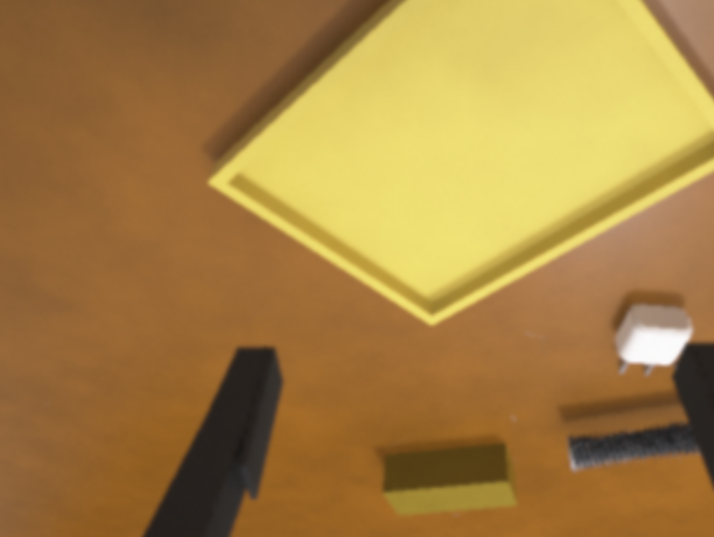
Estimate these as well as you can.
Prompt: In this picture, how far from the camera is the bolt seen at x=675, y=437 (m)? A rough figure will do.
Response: 0.32

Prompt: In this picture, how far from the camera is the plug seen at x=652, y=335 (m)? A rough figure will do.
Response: 0.26

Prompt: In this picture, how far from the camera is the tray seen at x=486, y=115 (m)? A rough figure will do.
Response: 0.20

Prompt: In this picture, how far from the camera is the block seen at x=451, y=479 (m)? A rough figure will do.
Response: 0.38

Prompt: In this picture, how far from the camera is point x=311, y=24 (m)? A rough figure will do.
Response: 0.19

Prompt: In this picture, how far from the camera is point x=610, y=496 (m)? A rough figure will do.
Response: 0.43

